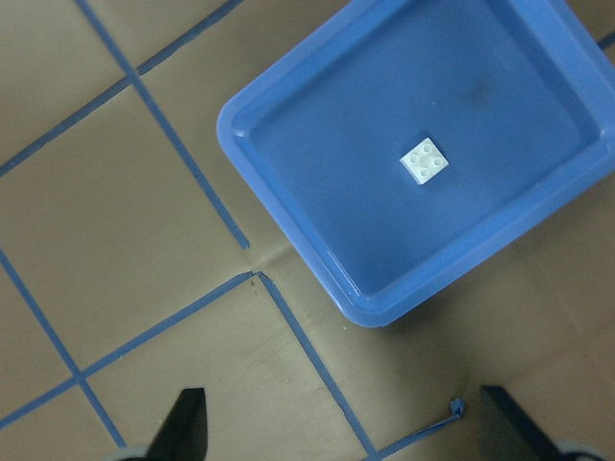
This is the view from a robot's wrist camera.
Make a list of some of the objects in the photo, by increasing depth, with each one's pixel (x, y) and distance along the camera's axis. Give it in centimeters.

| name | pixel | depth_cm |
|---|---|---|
| white toy brick | [425, 160] | 43.1 |
| blue plastic tray | [401, 145] | 45.1 |

